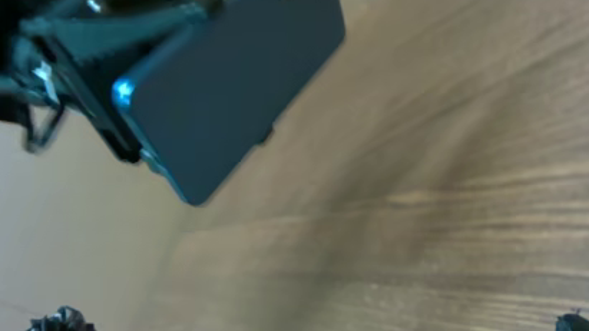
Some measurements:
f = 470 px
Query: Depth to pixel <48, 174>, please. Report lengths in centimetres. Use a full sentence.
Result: Pixel <48, 174> is at a depth of 91.8 centimetres.
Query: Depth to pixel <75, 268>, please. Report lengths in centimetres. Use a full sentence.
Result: Pixel <75, 268> is at a depth of 90.6 centimetres.
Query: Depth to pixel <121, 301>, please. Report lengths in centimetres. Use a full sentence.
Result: Pixel <121, 301> is at a depth of 93.1 centimetres.
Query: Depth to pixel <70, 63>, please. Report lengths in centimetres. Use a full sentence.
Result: Pixel <70, 63> is at a depth of 24.1 centimetres.
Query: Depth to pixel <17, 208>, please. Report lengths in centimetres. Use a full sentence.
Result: Pixel <17, 208> is at a depth of 88.2 centimetres.
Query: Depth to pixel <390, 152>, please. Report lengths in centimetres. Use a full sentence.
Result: Pixel <390, 152> is at a depth of 44.7 centimetres.
